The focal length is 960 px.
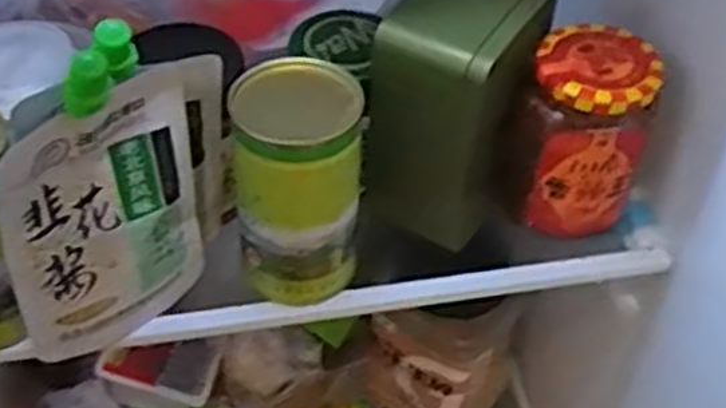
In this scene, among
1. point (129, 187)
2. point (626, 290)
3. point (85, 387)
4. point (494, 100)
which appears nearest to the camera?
point (129, 187)

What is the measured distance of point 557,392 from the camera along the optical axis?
0.774 m

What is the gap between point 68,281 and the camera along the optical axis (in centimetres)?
46.3

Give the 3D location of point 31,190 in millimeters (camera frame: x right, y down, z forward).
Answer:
(-148, -6, 421)

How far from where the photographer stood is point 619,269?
1.837 feet

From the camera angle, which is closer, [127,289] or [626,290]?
[127,289]

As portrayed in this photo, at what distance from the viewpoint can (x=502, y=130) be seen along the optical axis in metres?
0.528

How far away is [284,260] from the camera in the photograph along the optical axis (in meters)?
0.501

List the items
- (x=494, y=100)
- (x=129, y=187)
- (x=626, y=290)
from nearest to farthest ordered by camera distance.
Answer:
(x=129, y=187)
(x=494, y=100)
(x=626, y=290)

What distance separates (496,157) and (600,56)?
0.254 feet

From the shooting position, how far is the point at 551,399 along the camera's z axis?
0.785 meters

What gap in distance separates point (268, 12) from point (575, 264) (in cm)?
27.6

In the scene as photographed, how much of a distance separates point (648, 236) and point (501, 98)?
13.1 cm

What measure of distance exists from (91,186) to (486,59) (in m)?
0.198

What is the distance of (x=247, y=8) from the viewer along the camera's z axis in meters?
0.661

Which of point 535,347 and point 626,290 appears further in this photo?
point 535,347

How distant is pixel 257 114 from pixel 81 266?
4.52 inches

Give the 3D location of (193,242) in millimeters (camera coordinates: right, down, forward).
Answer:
(-91, 21, 515)

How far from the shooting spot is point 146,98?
0.435 meters

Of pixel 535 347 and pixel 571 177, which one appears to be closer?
pixel 571 177

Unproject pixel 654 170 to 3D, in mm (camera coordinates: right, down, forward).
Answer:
(173, -20, 581)

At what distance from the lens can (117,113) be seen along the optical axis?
0.430m

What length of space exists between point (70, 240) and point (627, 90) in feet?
0.934
